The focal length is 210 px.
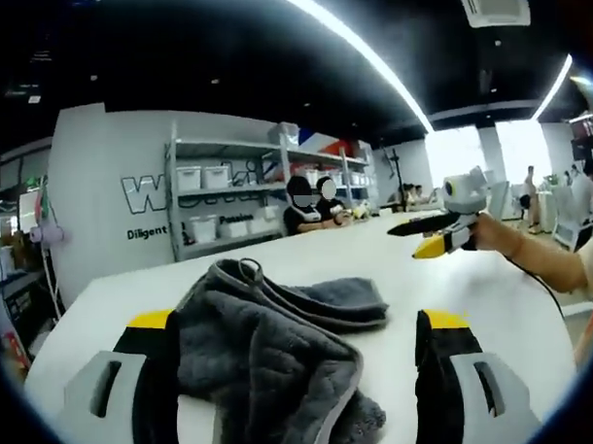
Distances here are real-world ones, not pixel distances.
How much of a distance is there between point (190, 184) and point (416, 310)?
2.11 metres

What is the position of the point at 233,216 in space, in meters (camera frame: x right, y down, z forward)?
(-0.886, -0.083, 2.827)

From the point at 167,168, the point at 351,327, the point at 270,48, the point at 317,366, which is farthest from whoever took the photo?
the point at 167,168

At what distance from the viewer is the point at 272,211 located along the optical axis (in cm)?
262.4

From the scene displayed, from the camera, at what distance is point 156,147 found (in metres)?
2.06

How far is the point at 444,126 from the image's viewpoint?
3922mm

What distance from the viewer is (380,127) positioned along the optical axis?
4.44 metres

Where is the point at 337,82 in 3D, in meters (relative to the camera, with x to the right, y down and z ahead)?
(0.640, -2.168, 2.617)

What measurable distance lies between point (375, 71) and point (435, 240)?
10.939 feet

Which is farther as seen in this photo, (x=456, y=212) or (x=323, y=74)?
(x=323, y=74)

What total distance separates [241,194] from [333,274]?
2.67 m

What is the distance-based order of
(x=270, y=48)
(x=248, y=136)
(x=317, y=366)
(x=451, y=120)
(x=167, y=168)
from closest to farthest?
1. (x=317, y=366)
2. (x=270, y=48)
3. (x=167, y=168)
4. (x=248, y=136)
5. (x=451, y=120)

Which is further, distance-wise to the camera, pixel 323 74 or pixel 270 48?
pixel 323 74

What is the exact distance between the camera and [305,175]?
3065 millimetres

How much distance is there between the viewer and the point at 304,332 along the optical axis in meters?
0.13

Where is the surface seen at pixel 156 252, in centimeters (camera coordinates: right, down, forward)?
(-168.9, 36.0, 204.6)

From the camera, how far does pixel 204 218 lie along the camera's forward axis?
2.09 meters

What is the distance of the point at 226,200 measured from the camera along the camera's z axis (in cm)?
275.5

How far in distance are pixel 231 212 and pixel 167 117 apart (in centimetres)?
168.4

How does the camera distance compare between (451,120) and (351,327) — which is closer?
(351,327)

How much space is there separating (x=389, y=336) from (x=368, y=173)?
5.11 m

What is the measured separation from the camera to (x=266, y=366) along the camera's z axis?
102 millimetres

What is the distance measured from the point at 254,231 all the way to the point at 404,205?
1.77 metres
